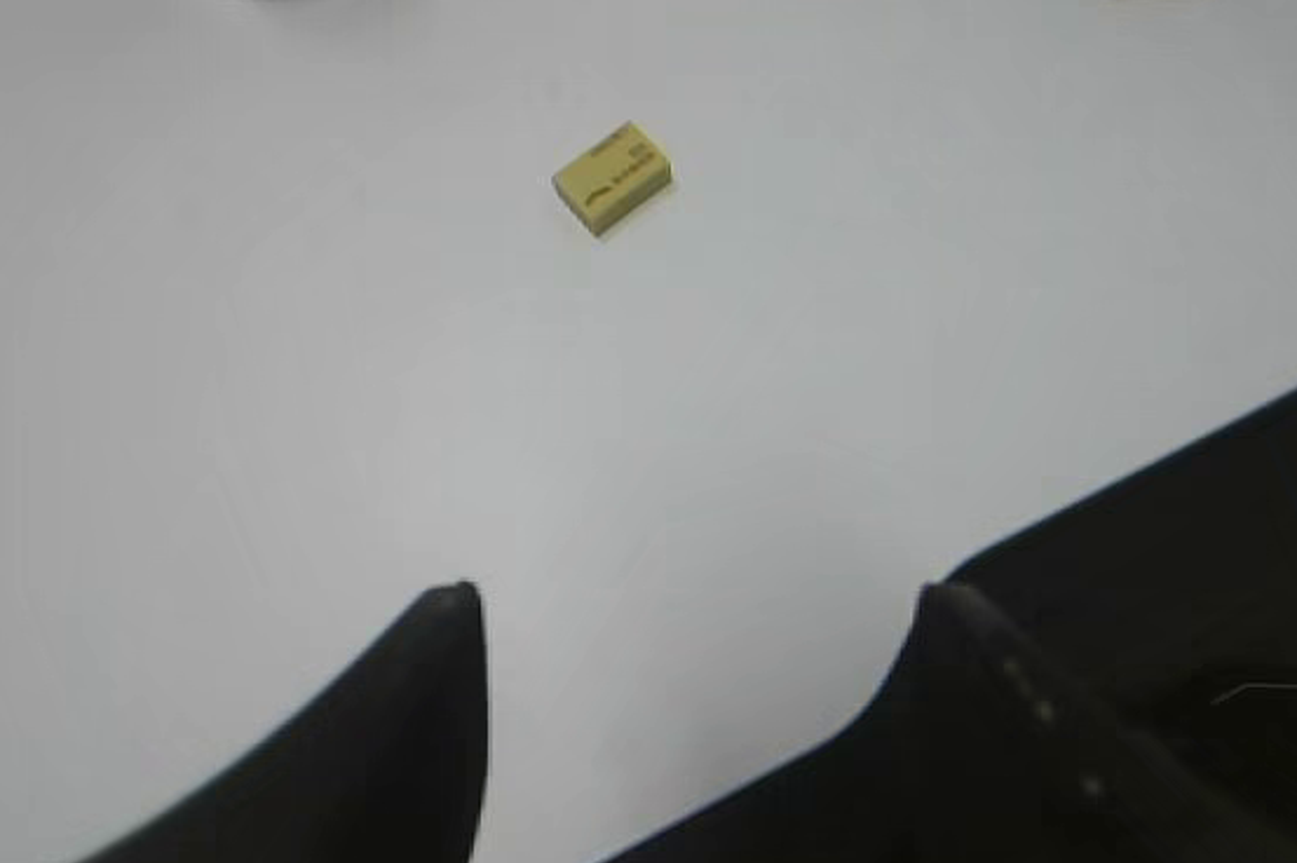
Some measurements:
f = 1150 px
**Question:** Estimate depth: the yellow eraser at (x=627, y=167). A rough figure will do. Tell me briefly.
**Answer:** Seen from the camera, the yellow eraser at (x=627, y=167) lies at a depth of 14 in.

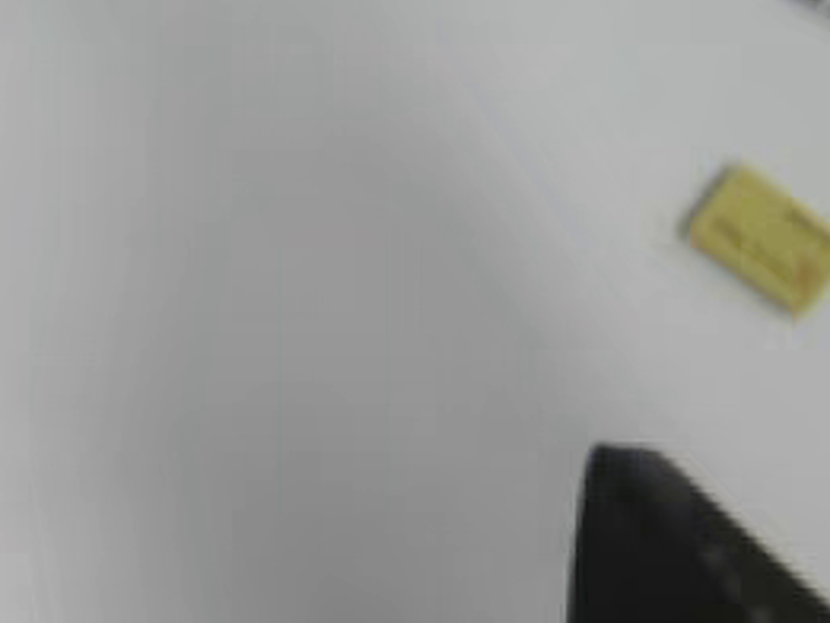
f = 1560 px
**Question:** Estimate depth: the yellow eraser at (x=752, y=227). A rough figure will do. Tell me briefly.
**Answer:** Seen from the camera, the yellow eraser at (x=752, y=227) lies at a depth of 14 in.

